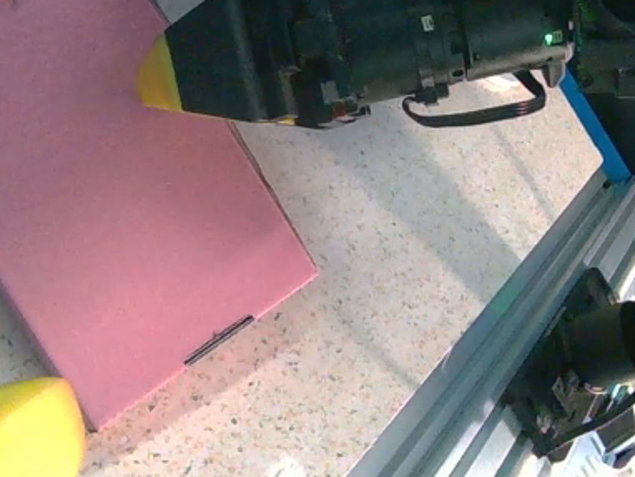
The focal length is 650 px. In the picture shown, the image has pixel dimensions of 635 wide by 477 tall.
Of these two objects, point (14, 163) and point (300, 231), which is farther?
point (300, 231)

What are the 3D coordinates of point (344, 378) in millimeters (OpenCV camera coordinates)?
(18, 85, 405)

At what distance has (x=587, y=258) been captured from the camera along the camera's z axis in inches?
24.29

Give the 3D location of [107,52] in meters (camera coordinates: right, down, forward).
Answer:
(-0.108, -0.097, 0.341)

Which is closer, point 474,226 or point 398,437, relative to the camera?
point 398,437

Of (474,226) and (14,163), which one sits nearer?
(14,163)

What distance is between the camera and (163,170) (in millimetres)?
341

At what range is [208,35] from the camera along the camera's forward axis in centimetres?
27.5

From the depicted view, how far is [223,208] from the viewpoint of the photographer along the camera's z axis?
355 mm

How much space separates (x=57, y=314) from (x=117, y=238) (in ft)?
0.143

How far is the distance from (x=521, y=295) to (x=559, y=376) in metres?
0.072

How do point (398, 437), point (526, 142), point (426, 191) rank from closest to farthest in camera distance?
point (398, 437), point (426, 191), point (526, 142)

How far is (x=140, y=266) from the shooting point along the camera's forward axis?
0.322 meters

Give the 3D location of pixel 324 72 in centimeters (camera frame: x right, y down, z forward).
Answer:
(0.4, -7.3, 28.1)

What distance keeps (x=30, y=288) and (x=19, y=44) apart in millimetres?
118

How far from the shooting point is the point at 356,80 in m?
0.290

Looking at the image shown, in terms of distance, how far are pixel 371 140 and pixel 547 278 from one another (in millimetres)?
213

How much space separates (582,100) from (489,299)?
37.1 cm

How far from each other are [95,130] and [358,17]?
141mm

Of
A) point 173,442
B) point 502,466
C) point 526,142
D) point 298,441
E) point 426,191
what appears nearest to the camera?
point 173,442

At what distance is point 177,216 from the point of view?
339 millimetres

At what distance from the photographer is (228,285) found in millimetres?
346

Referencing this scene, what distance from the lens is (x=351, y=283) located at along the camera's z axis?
432mm
